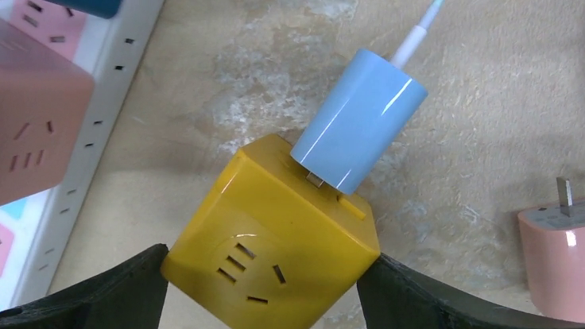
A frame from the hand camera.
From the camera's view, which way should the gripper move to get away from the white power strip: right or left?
right
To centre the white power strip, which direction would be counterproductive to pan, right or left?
right
